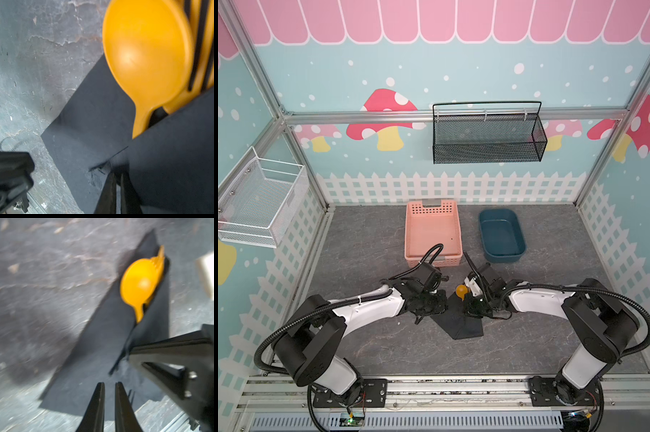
Operator: What's the depth of the spoon bowl at (143, 50) in this frame, in mm?
Robot: Close to 53 mm.
Operator: whether the surface at (2, 47) is farther from the viewer than the surface at (154, 112)
True or false?
Robot: True
Operator: Check which of the surface at (145, 180) and the surface at (28, 38) is farther from the camera.
Robot: My answer is the surface at (28, 38).
Operator: Less than 48 mm between the lens and the surface at (137, 83)? True or false?
Robot: False
Operator: what is distance of the surface at (70, 210) to the camera
[mm]
Robot: I'd say 175 mm.
Operator: what depth is the surface at (39, 104) at
[mm]
Robot: 152 mm, roughly.
Operator: Between the surface at (28, 38) and the surface at (39, 104), how far is it, in mm?
Robot: 61 mm
Operator: Give the 3D distance separating the spoon bowl at (143, 50) and the surface at (154, 112). [mm]
Robot: My estimate is 28 mm.
